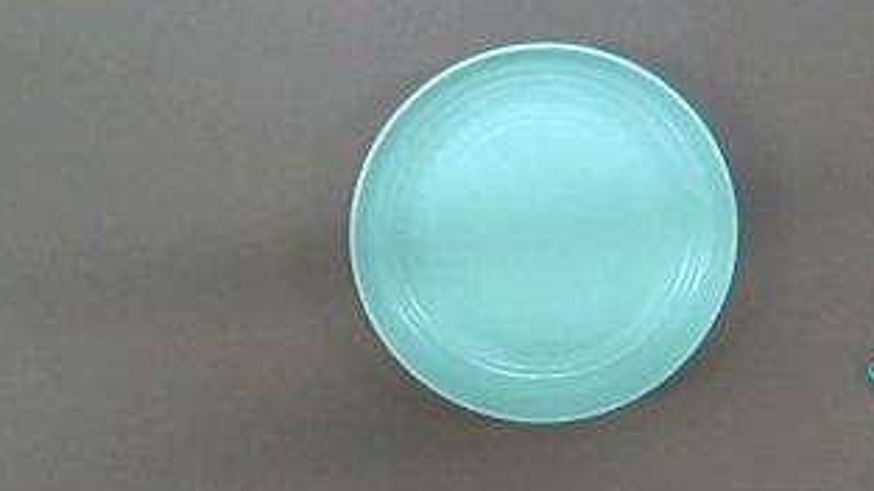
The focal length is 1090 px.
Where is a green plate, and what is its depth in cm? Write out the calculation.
Pixel: (543, 230)
Opposite edges: (350, 232), (738, 232)
Size in the image = 738 − 350 = 388 px
Physical size ≈ 19.8 cm
Distance = focal length × physical size / size in the image = 1090 × 19.8 / 388 = 55.6 cm
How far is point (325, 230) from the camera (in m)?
0.573
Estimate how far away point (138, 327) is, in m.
0.581
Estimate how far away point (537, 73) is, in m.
0.550
